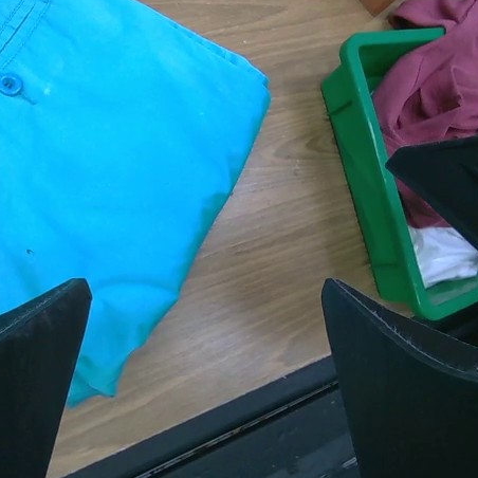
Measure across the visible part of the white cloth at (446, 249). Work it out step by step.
Real size ≈ 5.2 cm
Endpoints: (441, 227), (453, 279)
Size in the image = √((453 − 441)² + (279 − 227)²) = 53 px
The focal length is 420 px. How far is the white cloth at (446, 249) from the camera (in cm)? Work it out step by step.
Depth = focal length × real size ÷ size in the image = 420 × 5.2 ÷ 53 = 41.2 cm
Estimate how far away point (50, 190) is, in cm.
27.7
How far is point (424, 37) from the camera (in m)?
0.372
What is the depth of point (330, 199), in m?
0.388
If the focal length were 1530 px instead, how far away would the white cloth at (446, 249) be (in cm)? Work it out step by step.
Depth = focal length × real size ÷ size in the image = 1530 × 5.2 ÷ 53 = 150.1 cm
